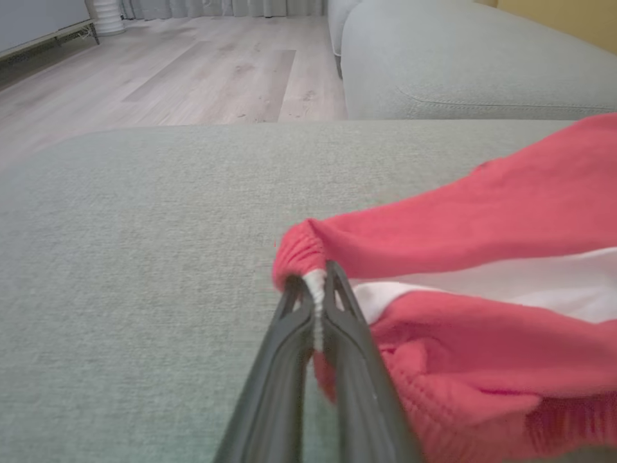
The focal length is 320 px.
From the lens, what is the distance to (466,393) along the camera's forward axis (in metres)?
0.09

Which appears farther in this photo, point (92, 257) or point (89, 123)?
point (89, 123)

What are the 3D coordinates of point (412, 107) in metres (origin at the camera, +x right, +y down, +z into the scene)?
(0.160, -0.192, 0.488)

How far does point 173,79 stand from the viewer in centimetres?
163.6

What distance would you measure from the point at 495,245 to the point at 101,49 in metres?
2.85

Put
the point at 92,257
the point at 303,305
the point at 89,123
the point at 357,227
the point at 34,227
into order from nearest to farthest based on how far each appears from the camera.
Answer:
1. the point at 303,305
2. the point at 357,227
3. the point at 92,257
4. the point at 34,227
5. the point at 89,123

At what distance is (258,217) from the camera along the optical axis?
0.19 meters

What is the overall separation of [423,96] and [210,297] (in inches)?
18.44

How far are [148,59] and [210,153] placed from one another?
2.13m

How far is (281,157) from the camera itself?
25.6cm

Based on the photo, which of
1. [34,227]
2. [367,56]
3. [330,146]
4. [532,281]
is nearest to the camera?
[532,281]

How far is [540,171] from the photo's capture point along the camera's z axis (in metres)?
0.16

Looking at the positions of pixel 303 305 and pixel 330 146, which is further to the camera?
pixel 330 146

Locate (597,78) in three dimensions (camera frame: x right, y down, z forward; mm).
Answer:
(471, -251, 489)

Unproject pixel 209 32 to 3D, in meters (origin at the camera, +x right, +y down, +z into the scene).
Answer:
(-0.774, -1.564, 2.519)

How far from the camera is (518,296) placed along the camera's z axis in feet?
0.39

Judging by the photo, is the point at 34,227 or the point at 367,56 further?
the point at 367,56

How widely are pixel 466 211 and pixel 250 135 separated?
0.21 meters

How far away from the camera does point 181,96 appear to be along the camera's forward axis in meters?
1.44

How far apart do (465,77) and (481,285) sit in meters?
0.48

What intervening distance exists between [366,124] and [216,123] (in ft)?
3.42

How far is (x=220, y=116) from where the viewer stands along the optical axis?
1.26 meters

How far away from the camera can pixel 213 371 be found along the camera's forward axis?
12.4 centimetres
